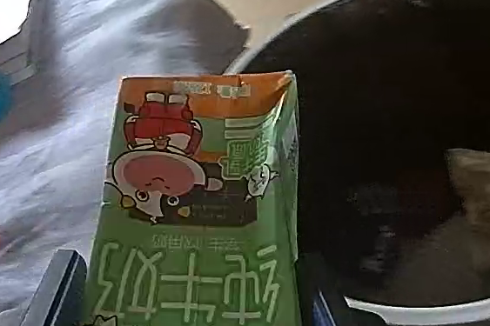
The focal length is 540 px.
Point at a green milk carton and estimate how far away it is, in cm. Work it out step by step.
Pixel: (204, 250)
Opposite edges: (91, 253), (297, 246)
Size in the image = √((297 - 91)² + (253 - 246)²) = 206 px
Real size ≈ 4.3 cm
Depth = focal length · real size / size in the image = 540 · 4.3 / 206 = 11.3 cm
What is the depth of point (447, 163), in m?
0.273
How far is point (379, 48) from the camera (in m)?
0.281
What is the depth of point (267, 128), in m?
0.124
